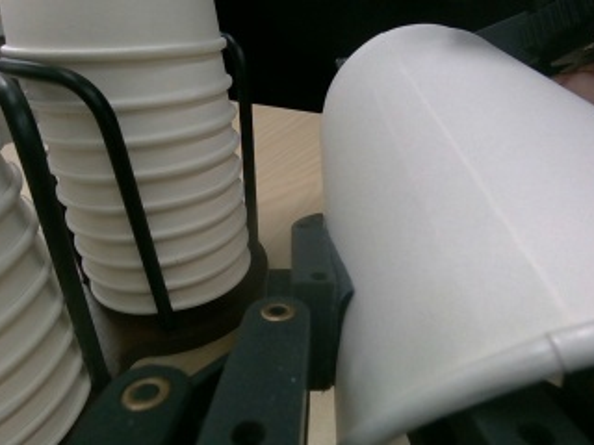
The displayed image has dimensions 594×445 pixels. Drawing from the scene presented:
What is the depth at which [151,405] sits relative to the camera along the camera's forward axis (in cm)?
5.6

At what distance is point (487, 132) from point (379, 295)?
3.6cm

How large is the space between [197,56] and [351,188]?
0.10 m

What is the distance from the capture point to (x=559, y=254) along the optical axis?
5.5cm

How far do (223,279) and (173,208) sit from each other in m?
0.05

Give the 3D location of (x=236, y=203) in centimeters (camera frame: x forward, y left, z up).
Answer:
(19.7, 2.9, 1.0)

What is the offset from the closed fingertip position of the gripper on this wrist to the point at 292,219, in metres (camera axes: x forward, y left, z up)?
(0.183, 0.013, 0.008)

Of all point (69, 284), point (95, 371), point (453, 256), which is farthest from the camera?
point (95, 371)

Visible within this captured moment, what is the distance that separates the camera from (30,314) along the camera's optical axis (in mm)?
127

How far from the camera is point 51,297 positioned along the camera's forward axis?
13.6cm

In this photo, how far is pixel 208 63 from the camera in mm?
164

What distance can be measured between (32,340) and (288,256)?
153 millimetres

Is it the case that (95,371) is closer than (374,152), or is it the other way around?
(374,152)

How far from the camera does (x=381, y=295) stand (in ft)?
0.23

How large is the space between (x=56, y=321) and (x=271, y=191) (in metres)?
0.21

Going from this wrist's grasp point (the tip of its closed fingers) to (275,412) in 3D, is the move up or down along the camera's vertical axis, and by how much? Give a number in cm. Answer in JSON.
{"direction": "down", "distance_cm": 1.8}

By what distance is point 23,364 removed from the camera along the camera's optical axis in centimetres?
12.5

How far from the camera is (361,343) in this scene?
0.237 ft

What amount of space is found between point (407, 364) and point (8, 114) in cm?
12.4

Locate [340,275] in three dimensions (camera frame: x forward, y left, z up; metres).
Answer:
(0.085, -0.009, -0.011)

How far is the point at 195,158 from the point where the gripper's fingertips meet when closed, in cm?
8.1

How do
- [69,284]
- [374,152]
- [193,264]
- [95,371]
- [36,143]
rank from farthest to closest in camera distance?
1. [193,264]
2. [95,371]
3. [69,284]
4. [36,143]
5. [374,152]

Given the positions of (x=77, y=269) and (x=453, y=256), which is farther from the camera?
(x=77, y=269)

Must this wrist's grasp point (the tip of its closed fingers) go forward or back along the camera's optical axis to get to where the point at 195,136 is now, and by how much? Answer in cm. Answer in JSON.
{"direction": "forward", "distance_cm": 4.9}

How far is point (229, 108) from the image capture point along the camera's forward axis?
0.599 ft

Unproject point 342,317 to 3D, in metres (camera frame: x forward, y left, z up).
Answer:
(0.081, -0.009, -0.019)
